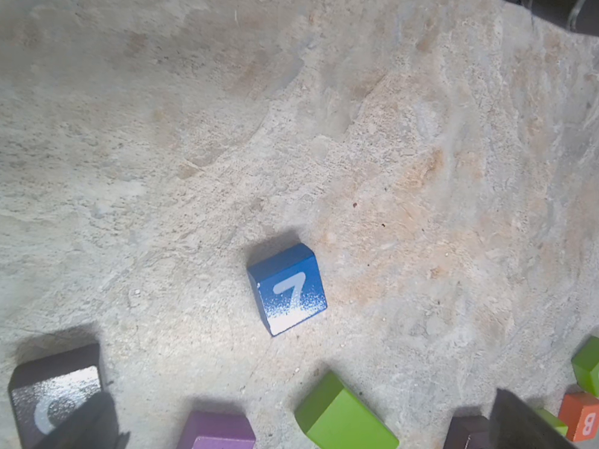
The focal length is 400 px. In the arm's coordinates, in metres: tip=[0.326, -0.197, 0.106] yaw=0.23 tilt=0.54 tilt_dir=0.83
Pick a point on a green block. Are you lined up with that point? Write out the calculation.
Green block: at (337, 421)
Spot straight below the gripper: (212, 264)
Gap right in the image ~ 0.056 m
Gap up in the image ~ -0.083 m
Image right, in the arm's axes = (cos(yaw), sin(yaw)) = (cos(0.23), sin(0.23)) = (0.974, 0.228)
Image up, in the arm's axes = (-sin(yaw), cos(yaw)) = (-0.228, 0.974)
Move = gap right * image right + gap up * image up = 0.056 * (0.974, 0.228) + (-0.083) * (-0.228, 0.974) = (0.073, -0.068) m
Target = tip + move = (0.326, -0.197) + (0.073, -0.068) = (0.399, -0.265) m
Length of the move = sqrt(0.073**2 + (-0.068)**2) = 0.100 m
Lined up (within 0.02 m)? 0.100 >= 0.02, so no
